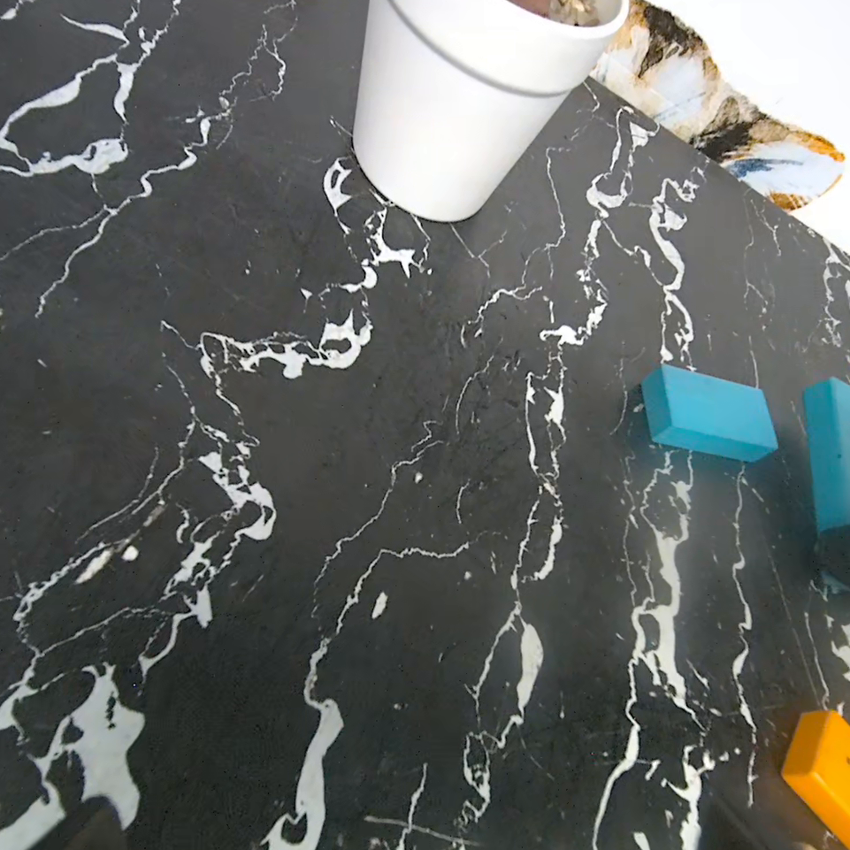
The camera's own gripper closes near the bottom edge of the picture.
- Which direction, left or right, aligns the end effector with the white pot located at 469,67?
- From what I can see, right.
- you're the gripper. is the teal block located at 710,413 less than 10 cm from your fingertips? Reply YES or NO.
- NO
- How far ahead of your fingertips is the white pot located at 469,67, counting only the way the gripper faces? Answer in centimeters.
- I'd say 17.3 cm.
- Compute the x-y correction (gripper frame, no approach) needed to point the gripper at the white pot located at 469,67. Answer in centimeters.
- You'd move 1.8 cm right and 11.6 cm up.
